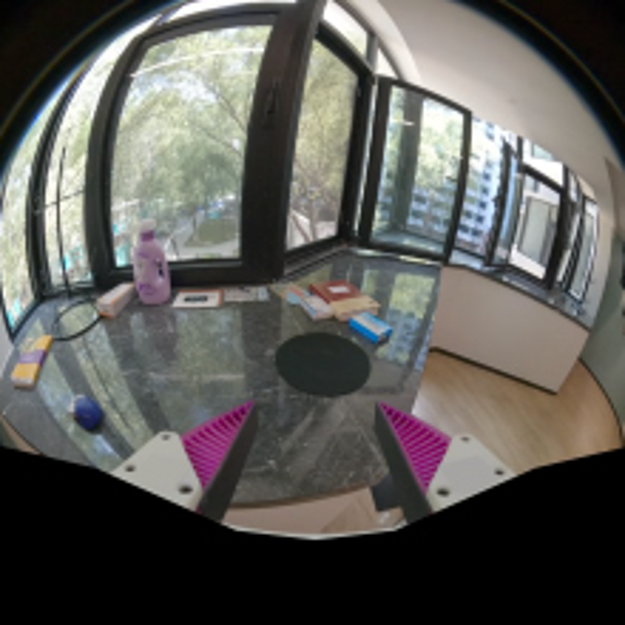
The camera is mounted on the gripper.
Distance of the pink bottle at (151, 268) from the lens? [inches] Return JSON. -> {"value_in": 25.3}
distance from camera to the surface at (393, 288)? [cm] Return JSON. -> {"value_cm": 99.6}
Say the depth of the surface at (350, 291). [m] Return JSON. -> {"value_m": 0.841}
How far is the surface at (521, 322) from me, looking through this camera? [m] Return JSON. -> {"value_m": 1.525}
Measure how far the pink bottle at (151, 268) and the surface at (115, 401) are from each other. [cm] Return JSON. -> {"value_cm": 43.8}
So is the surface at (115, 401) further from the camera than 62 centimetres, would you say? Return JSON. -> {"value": false}
